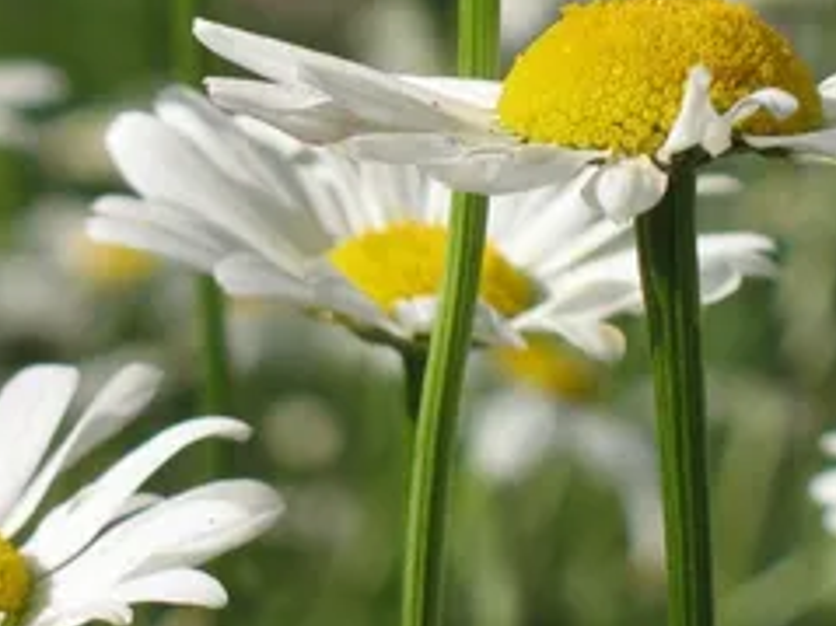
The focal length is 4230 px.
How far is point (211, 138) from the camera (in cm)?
26.9
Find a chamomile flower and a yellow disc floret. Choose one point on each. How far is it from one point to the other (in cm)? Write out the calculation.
Chamomile flower: at (680, 110), depth ≈ 21.6 cm
Yellow disc floret: at (648, 71), depth ≈ 22.0 cm
Difference in the image plane ≈ 0.2 cm
Depth difference = 22.0 - 21.6 = 0.4 cm
Straight-line distance = √(difference in the image plane² + depth difference²) = √(0.2² + 0.4²) = 0.4 cm
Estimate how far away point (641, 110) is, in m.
0.219
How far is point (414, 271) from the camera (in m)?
0.260
